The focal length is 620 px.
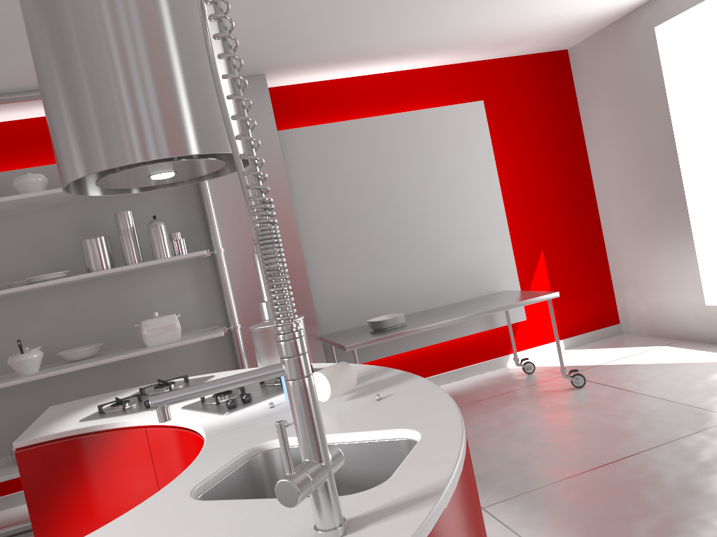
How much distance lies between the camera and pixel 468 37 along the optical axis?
4550mm

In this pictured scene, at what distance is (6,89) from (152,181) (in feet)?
6.84

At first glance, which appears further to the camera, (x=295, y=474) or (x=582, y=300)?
(x=582, y=300)

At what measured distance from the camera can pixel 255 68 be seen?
14.0ft

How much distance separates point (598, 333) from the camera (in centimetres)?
554

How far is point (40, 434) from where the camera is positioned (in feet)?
6.71

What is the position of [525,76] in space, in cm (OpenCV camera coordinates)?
(145, -167, 541)

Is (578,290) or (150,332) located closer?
(150,332)

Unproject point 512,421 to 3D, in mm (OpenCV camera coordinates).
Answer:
(961, 956, 3863)

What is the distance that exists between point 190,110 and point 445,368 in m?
3.72

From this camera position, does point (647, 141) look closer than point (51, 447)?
No

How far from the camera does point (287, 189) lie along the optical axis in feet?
14.6

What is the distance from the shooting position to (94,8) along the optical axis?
5.97 ft

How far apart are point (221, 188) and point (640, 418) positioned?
3006mm

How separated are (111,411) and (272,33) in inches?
96.2

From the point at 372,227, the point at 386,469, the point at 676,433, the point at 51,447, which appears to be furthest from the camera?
the point at 372,227

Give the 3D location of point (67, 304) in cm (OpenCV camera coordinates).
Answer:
(-191, 24, 408)

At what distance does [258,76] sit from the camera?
439 centimetres

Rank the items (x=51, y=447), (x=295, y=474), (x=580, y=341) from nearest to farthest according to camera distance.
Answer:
(x=295, y=474)
(x=51, y=447)
(x=580, y=341)

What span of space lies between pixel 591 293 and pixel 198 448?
15.0 feet

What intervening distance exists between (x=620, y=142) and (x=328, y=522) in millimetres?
5021

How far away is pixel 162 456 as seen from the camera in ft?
6.31

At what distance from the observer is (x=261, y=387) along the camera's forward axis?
6.67 ft
